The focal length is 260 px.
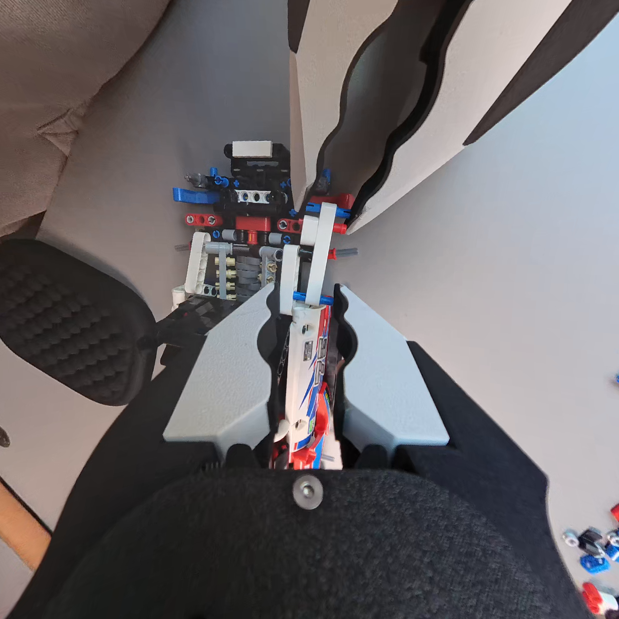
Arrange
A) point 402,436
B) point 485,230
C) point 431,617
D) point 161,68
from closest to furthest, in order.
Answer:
1. point 431,617
2. point 402,436
3. point 485,230
4. point 161,68

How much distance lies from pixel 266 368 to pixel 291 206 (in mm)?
112

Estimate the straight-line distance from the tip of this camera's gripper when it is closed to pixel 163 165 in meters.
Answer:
0.150

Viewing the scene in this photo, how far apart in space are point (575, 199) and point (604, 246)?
0.097 feet

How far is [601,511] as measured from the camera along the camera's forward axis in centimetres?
17.2

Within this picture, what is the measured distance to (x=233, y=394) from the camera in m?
0.073

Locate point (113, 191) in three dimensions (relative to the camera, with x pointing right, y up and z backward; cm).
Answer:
(-15.9, 9.6, -21.1)

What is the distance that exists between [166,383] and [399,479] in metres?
0.066

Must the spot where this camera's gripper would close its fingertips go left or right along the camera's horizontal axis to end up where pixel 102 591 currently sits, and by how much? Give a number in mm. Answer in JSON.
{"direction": "left", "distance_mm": 31}

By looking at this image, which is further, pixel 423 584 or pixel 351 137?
pixel 351 137

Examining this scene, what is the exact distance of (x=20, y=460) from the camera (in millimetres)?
351

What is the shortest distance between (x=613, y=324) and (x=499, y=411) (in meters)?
0.079

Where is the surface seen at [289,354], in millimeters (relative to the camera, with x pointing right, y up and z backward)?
(-11, -26, -148)

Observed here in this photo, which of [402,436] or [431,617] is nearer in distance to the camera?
[431,617]

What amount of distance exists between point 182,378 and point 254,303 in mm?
44

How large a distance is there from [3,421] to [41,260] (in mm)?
272

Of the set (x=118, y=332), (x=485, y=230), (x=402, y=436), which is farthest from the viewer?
(x=118, y=332)

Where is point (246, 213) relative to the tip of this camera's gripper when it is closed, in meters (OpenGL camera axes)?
(-0.038, 0.044, -0.006)

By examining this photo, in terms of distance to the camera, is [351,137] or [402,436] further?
[351,137]

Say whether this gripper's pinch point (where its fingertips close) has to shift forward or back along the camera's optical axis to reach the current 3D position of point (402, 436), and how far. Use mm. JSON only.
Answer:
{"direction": "back", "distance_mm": 89}

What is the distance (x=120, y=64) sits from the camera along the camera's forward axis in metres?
0.175

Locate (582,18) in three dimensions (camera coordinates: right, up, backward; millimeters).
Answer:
(77, 82, -74)

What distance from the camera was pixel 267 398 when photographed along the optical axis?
0.234 ft

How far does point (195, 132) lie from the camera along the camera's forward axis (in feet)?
0.598

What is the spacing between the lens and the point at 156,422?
0.066 m

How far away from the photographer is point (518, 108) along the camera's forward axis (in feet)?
0.442

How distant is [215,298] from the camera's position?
0.156 m
